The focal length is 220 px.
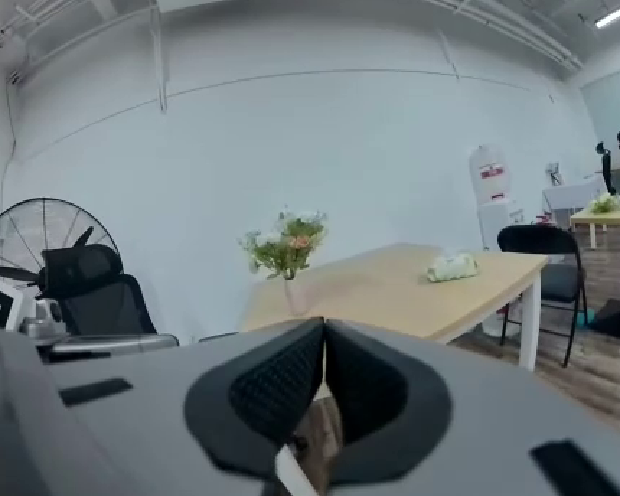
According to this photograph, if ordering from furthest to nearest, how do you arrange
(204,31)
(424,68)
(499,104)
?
1. (499,104)
2. (424,68)
3. (204,31)

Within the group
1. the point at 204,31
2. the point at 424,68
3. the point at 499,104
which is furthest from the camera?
the point at 499,104

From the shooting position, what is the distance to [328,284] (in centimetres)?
96.7

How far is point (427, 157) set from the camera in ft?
4.709

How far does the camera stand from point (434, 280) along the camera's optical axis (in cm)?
65.0

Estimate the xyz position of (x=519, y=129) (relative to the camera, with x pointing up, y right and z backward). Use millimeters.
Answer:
(1264, 2351, -1563)

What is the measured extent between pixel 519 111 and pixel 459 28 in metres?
1.238

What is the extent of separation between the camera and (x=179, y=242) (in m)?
1.279

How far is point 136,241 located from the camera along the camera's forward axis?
124.1 centimetres

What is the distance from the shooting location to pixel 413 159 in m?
1.421

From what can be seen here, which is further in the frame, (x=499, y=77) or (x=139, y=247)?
(x=499, y=77)

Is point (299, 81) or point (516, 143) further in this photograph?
point (516, 143)

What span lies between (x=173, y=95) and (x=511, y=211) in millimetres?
2639

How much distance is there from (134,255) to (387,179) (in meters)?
1.779

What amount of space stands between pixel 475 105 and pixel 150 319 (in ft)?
9.483

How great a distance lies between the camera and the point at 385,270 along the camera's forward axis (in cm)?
94.6

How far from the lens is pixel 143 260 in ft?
4.124

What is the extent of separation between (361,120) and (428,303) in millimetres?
1334

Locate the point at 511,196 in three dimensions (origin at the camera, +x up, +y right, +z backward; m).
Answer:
(0.358, 1.599, -1.286)

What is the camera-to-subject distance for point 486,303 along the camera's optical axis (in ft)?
1.444

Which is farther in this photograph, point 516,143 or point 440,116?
point 516,143

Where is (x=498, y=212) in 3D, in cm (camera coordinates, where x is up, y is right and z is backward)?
(23.2, 146.6, -133.0)

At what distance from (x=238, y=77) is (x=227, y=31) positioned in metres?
0.508
